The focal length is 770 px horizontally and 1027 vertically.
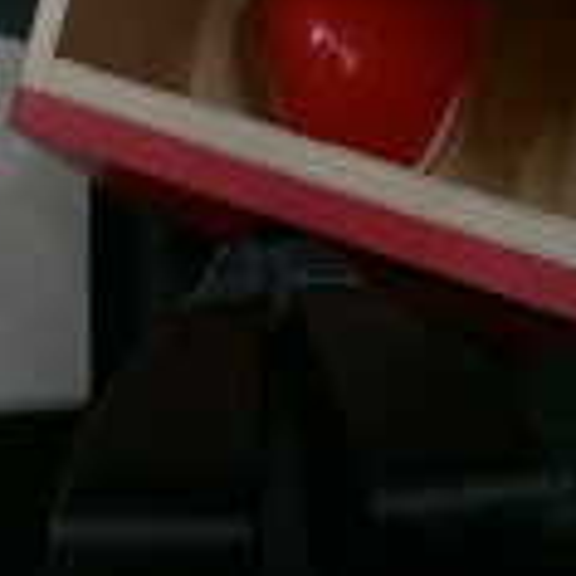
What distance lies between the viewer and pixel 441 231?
0.448 ft

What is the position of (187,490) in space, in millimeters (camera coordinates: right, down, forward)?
(-10, 14, 75)

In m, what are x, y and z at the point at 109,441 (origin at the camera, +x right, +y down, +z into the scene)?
(-0.019, 0.012, 0.081)

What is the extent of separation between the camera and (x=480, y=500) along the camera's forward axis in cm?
7.5

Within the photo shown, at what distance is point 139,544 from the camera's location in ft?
0.239

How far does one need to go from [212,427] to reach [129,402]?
11 millimetres

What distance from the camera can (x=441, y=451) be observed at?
79 mm

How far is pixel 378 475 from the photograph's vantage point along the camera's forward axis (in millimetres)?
77

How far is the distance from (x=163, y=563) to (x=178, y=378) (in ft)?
0.073

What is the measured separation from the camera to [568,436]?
0.223 m

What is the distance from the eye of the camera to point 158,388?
9.0cm

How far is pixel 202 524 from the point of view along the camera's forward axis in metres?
0.074

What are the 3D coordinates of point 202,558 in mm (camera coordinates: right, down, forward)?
(-8, 19, 73)

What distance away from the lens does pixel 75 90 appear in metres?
0.142
